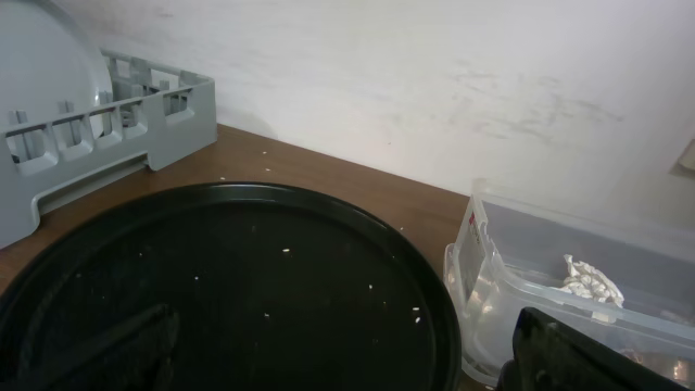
the round black tray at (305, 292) horizontal side vs hand: left
